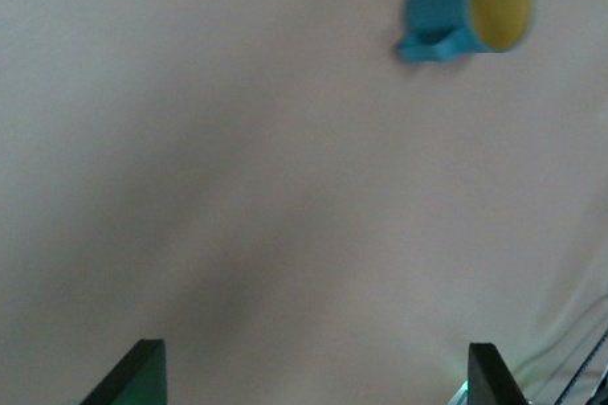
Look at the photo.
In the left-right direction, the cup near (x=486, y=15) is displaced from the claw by 13 centimetres right.
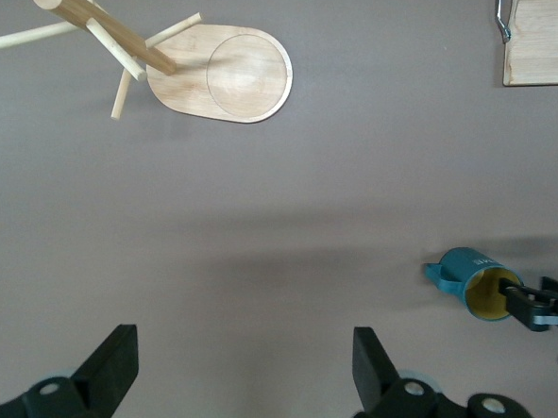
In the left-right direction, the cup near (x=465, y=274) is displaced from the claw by 28 centimetres right.
